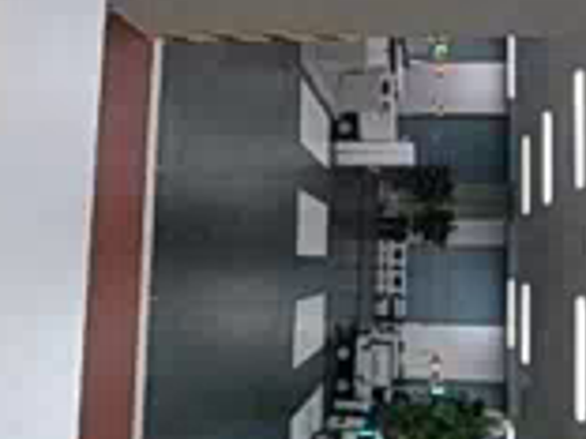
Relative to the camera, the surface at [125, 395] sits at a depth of 304 centimeters.
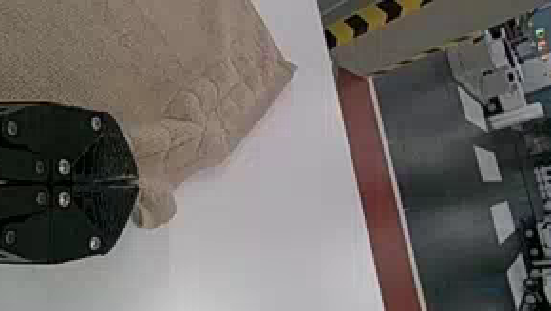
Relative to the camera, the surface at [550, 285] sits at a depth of 598 centimeters.
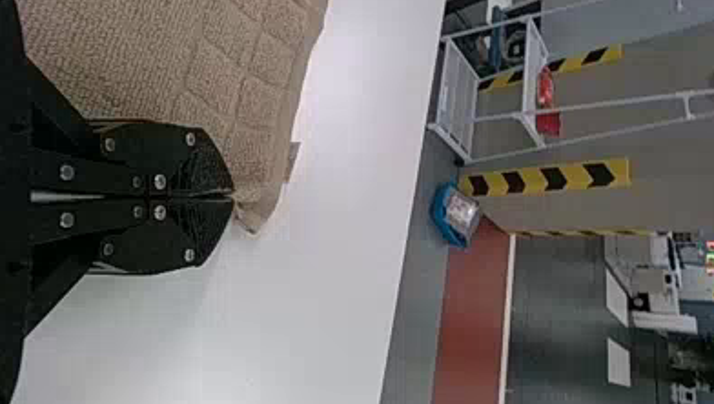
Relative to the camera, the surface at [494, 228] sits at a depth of 259 centimeters.
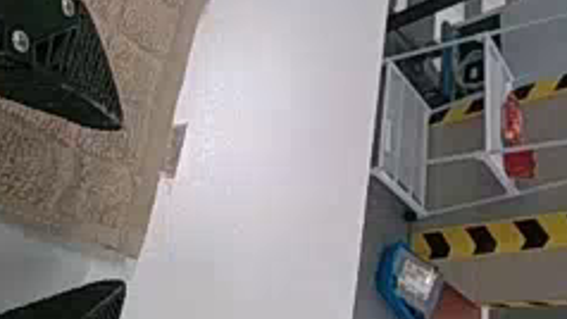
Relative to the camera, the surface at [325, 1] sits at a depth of 38 centimeters.
